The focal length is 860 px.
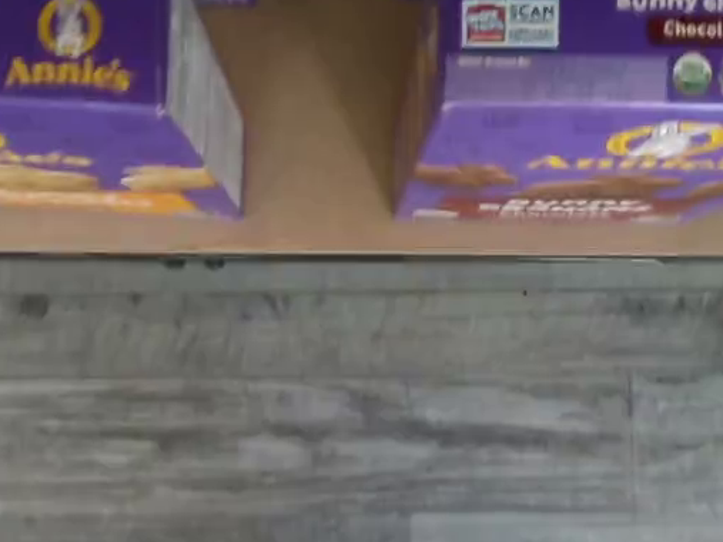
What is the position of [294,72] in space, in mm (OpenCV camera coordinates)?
(-33, -98, 424)

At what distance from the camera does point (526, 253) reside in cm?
42.5

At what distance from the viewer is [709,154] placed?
26.7 centimetres

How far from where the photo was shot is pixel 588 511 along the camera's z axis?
1.572 ft

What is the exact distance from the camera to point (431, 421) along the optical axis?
1.577 feet

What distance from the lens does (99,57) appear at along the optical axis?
0.719ft

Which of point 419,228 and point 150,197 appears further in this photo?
point 419,228

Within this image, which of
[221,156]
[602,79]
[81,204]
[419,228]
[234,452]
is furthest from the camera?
[234,452]

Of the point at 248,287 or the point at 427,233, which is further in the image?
the point at 248,287

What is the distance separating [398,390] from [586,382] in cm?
10.6

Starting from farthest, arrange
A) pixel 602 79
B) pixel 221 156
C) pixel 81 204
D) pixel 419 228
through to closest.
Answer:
pixel 419 228, pixel 81 204, pixel 221 156, pixel 602 79

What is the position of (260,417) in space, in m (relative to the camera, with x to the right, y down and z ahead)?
(-0.057, 0.082, 0.478)

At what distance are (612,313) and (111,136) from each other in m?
0.33

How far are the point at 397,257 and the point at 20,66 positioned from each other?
29.0 cm

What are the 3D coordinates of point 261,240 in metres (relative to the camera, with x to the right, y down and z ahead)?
(-0.049, -0.015, 0.418)

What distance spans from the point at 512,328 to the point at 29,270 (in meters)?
0.27

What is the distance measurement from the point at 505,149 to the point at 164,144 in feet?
0.34

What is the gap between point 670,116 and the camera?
0.23 m

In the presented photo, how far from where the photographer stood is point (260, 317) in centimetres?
48.3

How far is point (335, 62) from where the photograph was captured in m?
0.43

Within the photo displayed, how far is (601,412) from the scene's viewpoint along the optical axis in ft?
1.59

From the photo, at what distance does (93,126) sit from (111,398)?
0.27 m
